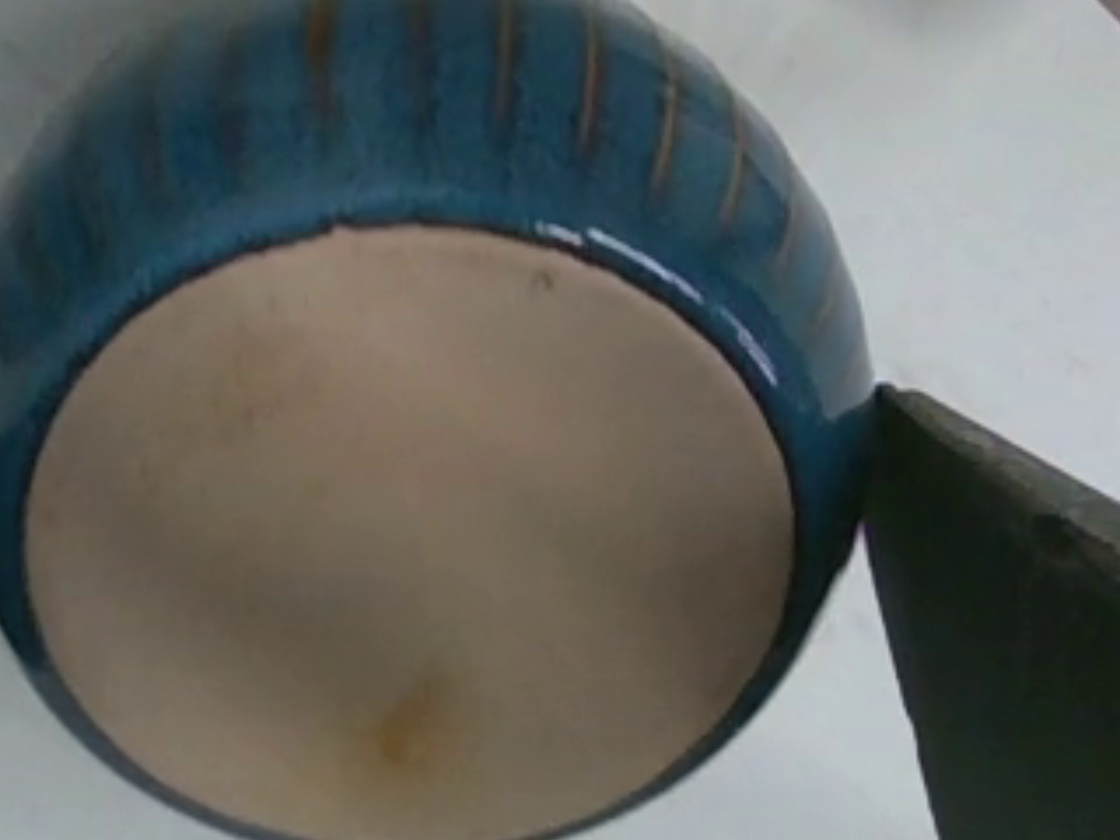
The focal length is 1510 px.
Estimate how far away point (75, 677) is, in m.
0.125
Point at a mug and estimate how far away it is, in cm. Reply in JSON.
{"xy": [414, 372], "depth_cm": 11.5}
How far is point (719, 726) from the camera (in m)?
0.129
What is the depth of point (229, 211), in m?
0.112
